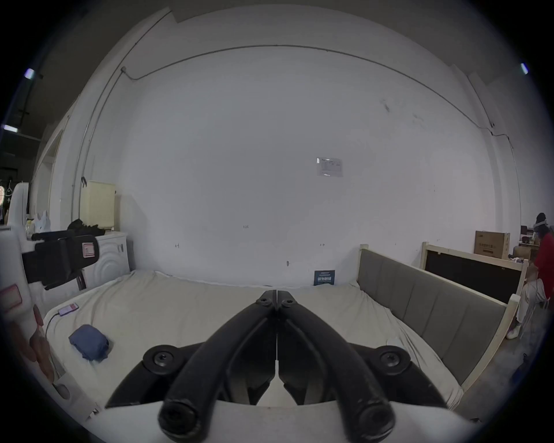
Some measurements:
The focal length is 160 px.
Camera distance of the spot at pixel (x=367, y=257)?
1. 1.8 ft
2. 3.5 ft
2
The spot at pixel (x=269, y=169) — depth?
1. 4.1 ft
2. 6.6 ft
1
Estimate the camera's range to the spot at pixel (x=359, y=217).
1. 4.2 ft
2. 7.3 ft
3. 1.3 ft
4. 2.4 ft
1
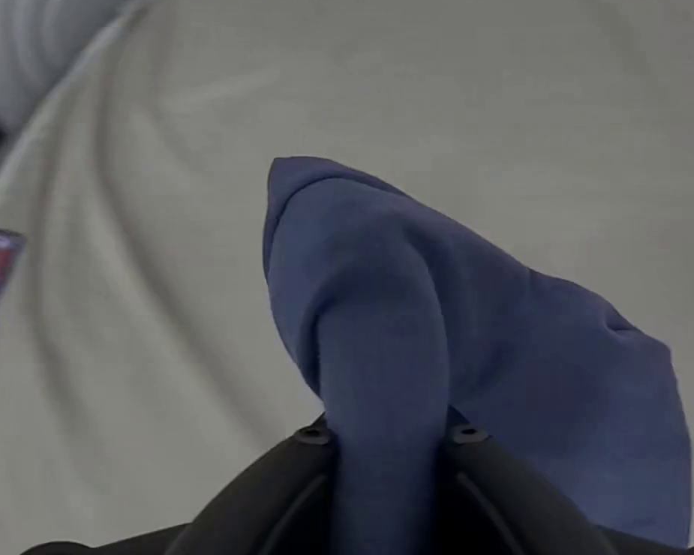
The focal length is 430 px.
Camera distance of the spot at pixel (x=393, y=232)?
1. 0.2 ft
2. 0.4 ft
2
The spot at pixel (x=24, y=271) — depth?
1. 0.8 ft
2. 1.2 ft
2
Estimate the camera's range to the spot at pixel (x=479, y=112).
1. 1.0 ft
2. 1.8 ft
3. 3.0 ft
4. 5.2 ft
1
